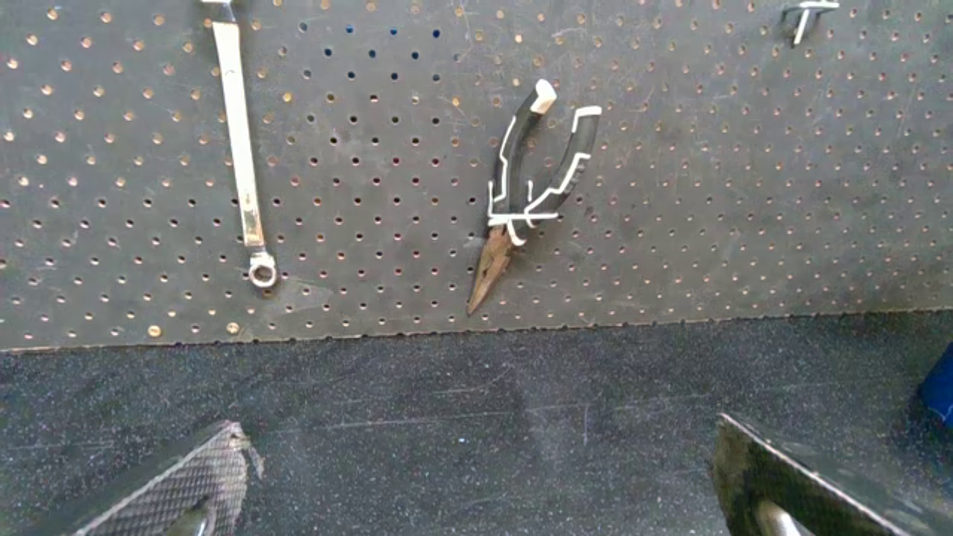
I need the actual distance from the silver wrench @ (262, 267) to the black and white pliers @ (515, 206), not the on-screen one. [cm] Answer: 17.7 cm
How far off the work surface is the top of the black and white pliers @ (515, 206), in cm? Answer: 17.1 cm
